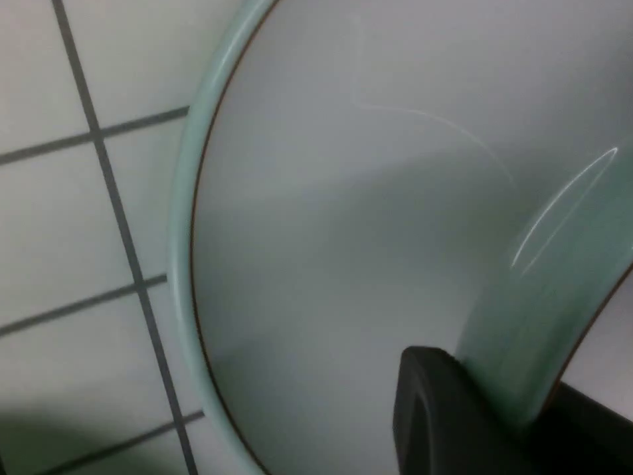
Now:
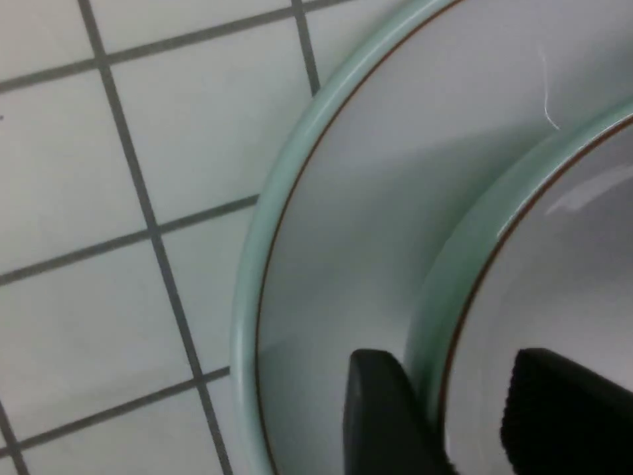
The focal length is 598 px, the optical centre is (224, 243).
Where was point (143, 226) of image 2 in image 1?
[84, 134]
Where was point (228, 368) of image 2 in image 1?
[167, 276]
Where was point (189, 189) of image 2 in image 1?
[129, 101]
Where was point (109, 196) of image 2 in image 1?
[51, 103]
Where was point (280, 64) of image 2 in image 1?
out of view
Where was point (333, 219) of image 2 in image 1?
[263, 128]
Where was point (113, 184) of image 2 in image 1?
[55, 92]
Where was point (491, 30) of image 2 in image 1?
out of view
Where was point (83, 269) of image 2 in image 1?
[26, 174]
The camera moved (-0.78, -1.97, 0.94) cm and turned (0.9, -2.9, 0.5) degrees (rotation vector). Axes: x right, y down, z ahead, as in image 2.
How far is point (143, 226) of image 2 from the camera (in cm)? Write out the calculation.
In image 1: (84, 134)
Lens distortion: small
With the camera's turn undone = (84, 134) rotated by (-0.9, 2.9, -0.5) degrees = (115, 146)
Disparity in y = 146 - 226 = -80 px
Pixels from centre = 146 - 243 = -97 px
Depth = (focal length * move down - pixels from centre * move ahead) / disparity = (598 * (-1.97) - (-97) * 0.94) / (-80) = (-1178.06 - (-91.18)) / (-80) = -1086.88 / (-80) = 13.6 cm
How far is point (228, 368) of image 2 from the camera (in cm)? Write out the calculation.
In image 1: (167, 276)
Lens distortion: small
With the camera's turn undone = (167, 276) rotated by (-0.9, 2.9, -0.5) degrees = (198, 286)
Disparity in y = 286 - 368 = -82 px
Pixels from centre = 286 - 243 = 43 px
Depth = (focal length * move down - pixels from centre * move ahead) / disparity = (598 * (-1.97) - 43 * 0.94) / (-82) = (-1178.06 - 40.42) / (-82) = -1218.48 / (-82) = 14.9 cm
